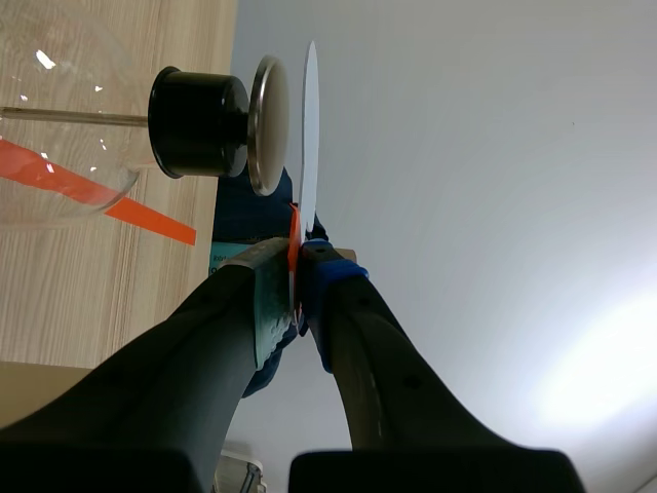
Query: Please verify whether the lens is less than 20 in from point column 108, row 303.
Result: Yes.
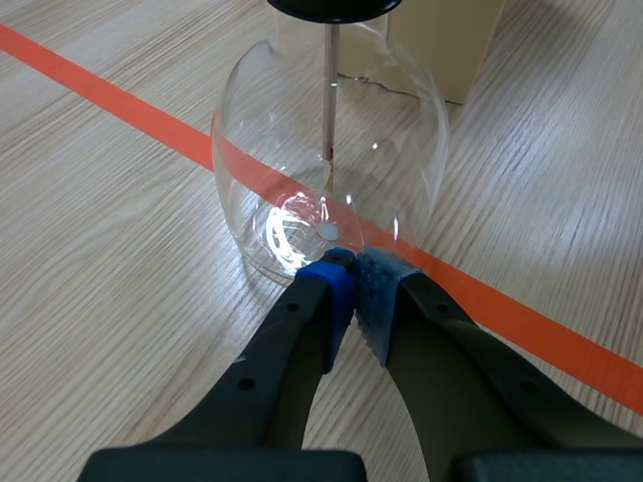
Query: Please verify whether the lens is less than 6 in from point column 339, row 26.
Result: Yes.
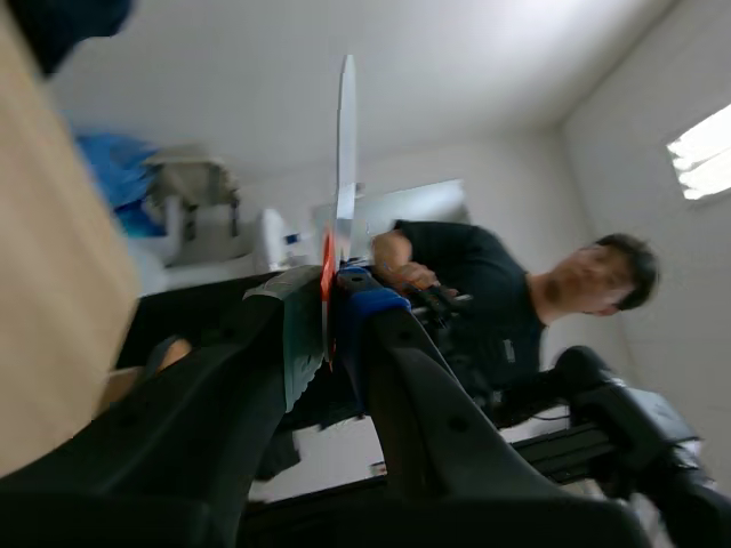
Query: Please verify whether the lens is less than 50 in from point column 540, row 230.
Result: No.
